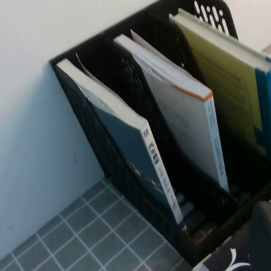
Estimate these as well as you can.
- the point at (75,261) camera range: 57 centimeters
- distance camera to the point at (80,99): 47 centimeters
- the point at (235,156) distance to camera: 58 centimeters
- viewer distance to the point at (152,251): 55 centimeters
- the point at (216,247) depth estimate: 48 centimeters
